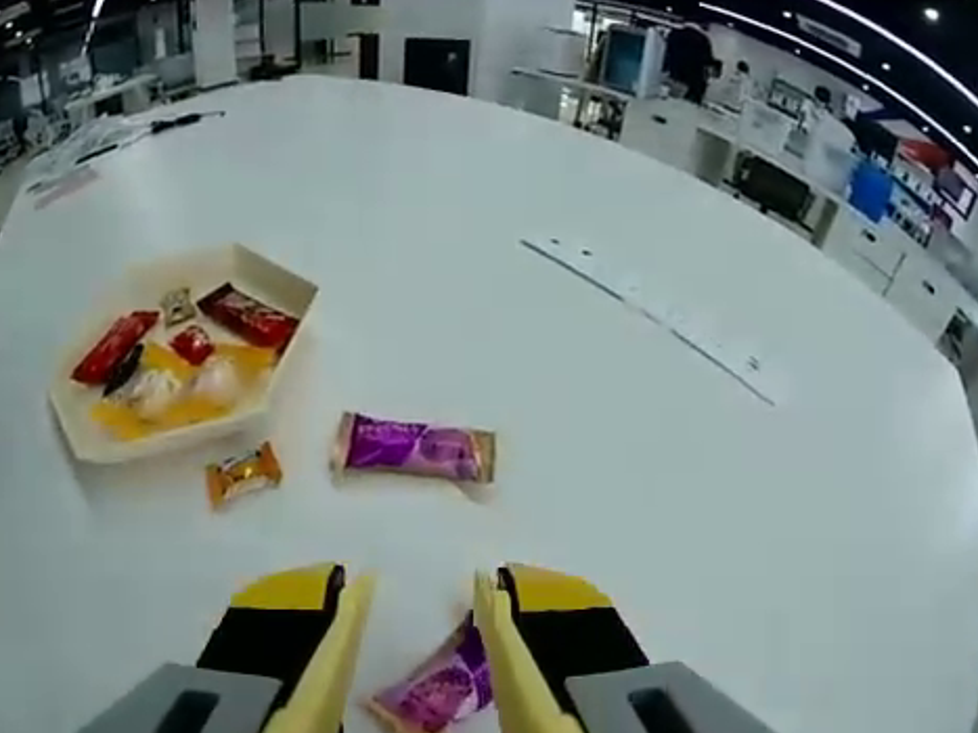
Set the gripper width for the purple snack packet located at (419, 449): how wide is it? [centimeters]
2.8 cm

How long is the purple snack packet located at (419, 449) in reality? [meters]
0.087 m

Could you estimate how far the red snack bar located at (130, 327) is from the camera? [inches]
11.3 in

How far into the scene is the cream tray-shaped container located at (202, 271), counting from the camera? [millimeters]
341 mm

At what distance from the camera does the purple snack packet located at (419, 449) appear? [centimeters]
23.2 cm

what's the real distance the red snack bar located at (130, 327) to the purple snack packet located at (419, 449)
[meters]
0.245 m

